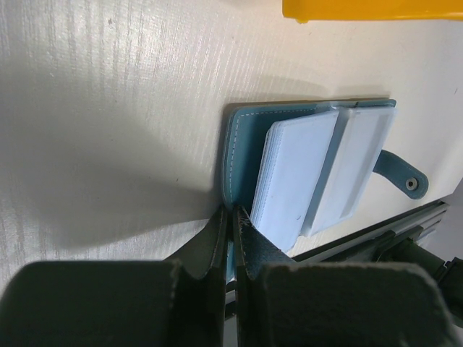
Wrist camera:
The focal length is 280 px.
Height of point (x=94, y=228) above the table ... 0.0 in
